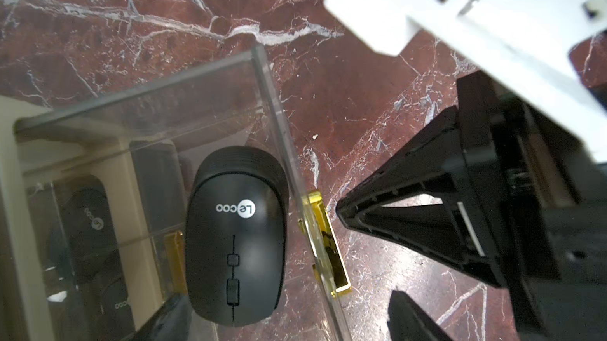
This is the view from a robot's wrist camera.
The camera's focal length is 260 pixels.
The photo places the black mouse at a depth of 137 millimetres.
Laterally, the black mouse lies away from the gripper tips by 28 millimetres left.
